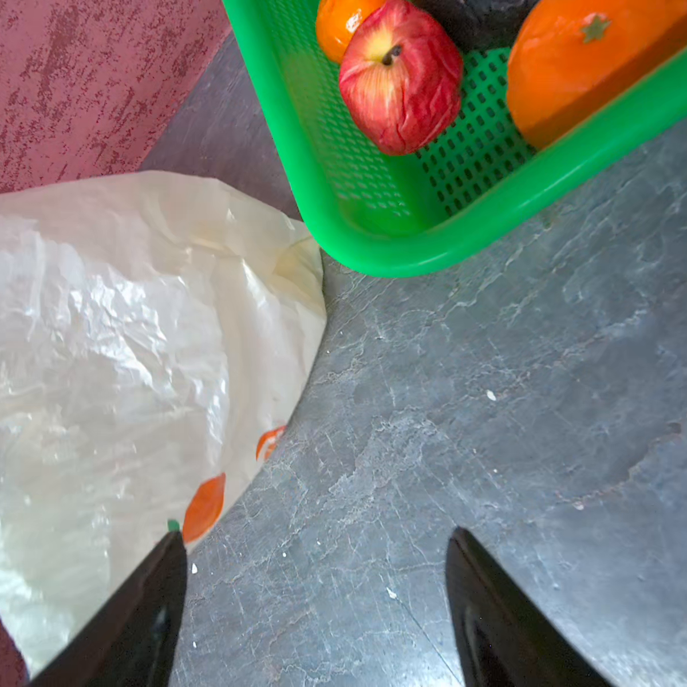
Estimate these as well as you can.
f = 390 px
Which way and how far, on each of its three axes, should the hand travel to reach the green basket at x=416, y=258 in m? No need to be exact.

0.05 right, 0.04 up and 0.10 forward

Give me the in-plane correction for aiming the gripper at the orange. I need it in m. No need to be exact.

0.12 right and 0.11 up

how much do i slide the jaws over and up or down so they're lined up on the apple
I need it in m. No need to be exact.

0.05 right and 0.11 up

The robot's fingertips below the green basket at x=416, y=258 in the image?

yes

